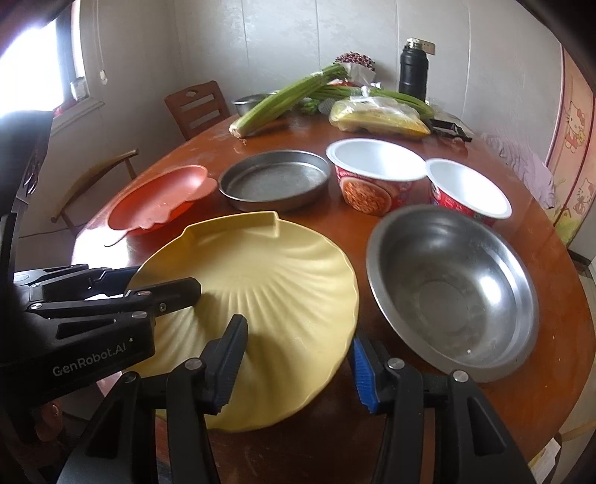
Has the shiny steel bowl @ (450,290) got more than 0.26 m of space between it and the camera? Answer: No
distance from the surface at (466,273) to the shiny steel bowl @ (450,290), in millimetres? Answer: 25 mm
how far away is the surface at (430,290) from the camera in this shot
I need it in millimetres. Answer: 160 mm
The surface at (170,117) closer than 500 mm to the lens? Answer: No
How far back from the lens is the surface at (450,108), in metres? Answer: 0.805 m
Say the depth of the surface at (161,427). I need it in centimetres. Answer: 10.5 cm
